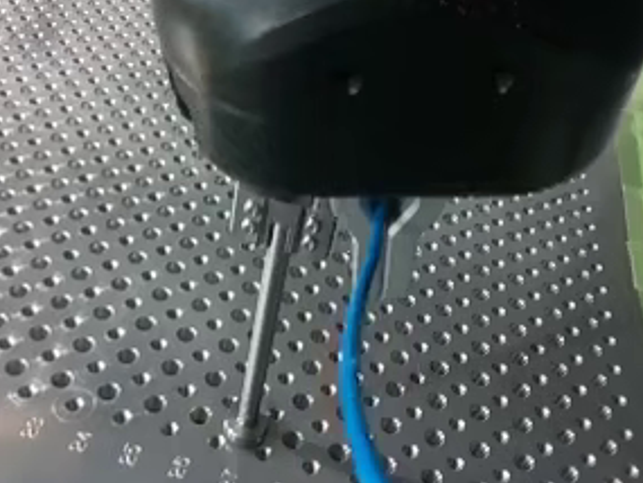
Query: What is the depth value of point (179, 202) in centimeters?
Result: 38.9
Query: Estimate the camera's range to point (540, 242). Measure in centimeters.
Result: 42.3
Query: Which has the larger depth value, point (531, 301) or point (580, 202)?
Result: point (580, 202)
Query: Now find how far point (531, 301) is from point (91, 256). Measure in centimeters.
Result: 23.5
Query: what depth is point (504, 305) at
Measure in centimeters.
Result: 37.1
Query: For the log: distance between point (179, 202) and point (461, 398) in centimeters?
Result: 18.8
